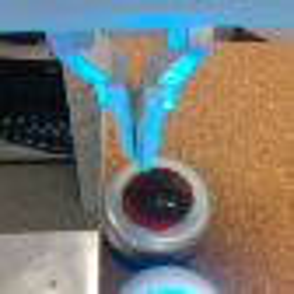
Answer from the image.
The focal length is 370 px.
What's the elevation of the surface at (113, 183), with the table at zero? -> ~37 millimetres
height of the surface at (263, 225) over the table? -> ~0 millimetres
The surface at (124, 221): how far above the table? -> ~38 millimetres
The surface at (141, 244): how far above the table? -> ~37 millimetres
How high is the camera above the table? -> ~232 millimetres
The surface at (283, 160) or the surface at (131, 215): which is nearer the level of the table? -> The surface at (283, 160)
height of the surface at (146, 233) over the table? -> ~39 millimetres
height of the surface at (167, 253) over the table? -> ~33 millimetres
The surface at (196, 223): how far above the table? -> ~40 millimetres
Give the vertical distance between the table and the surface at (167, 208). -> ~46 millimetres
